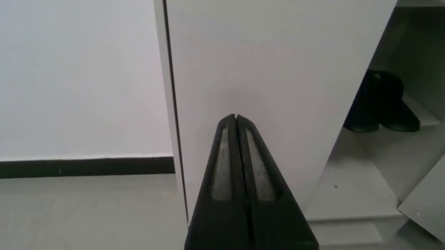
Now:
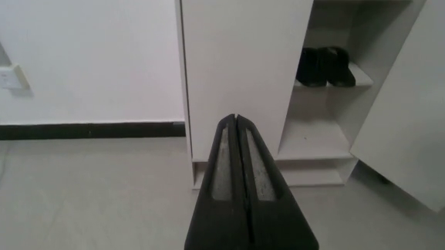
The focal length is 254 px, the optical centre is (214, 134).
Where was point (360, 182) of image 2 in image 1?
[406, 241]
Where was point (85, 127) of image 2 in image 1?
[53, 164]
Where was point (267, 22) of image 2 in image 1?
[305, 47]
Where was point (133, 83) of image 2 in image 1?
[111, 113]
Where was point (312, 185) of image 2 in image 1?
[343, 245]
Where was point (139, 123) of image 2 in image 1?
[120, 160]
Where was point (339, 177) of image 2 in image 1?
[379, 236]
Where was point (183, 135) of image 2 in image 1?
[177, 172]
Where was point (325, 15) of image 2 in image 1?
hidden
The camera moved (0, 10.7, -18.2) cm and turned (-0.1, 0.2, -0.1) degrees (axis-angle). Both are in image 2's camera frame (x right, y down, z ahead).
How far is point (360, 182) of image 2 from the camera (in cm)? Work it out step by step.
In image 1: (406, 241)
Lens distortion: small
With the camera's turn undone = (406, 241) rotated by (0.1, -0.2, 0.1) degrees = (404, 241)
Disparity in y = 241 - 182 = 59 px
Pixels from centre = 241 - 134 = 107 px
Depth = (focal length · move down - pixels from centre · move ahead) / disparity = (254 · 10.7 - 107 · (-18.2)) / 59 = (2717.8 - (-1947.4)) / 59 = 4665.2 / 59 = 79.1 cm
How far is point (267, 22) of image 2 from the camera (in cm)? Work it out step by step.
In image 1: (305, 47)
Lens distortion: small
With the camera's turn undone = (305, 47) rotated by (0.1, -0.2, 0.1) degrees = (304, 47)
Disparity in x = 304 - 267 = 37 px
Pixels from centre = 304 - 214 = 90 px
Depth = (focal length · move right - pixels from centre · move ahead) / disparity = (254 · 0 - 90 · (-18.2)) / 37 = (0 - (-1638)) / 37 = 1638 / 37 = 44.3 cm
